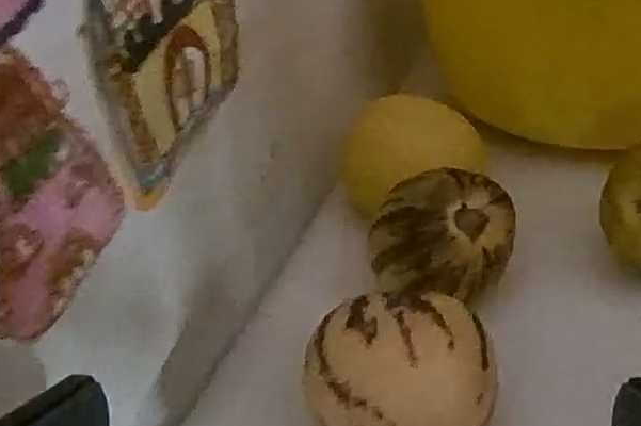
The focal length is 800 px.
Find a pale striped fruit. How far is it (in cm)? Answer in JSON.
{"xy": [402, 381], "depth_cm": 19.5}
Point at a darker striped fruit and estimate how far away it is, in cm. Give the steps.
Location: (442, 238)
Edges: (371, 222), (513, 243)
Span in pixels = √((513 − 371)² + (243 − 222)²) = 144 px
Physical span ≈ 4.9 cm
Depth = focal length × physical span ÷ span in pixels = 800 × 4.9 ÷ 144 = 27.2 cm
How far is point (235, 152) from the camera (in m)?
0.256
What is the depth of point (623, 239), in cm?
26.2
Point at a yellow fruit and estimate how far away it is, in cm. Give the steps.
Location: (413, 152)
Edges: (340, 173), (468, 119)
Span in pixels = √((468 − 340)² + (173 − 119)²) = 139 px
Physical span ≈ 5.4 cm
Depth = focal length × physical span ÷ span in pixels = 800 × 5.4 ÷ 139 = 31.1 cm
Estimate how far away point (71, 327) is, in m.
0.172
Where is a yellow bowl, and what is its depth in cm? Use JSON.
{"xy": [599, 51], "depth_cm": 30.3}
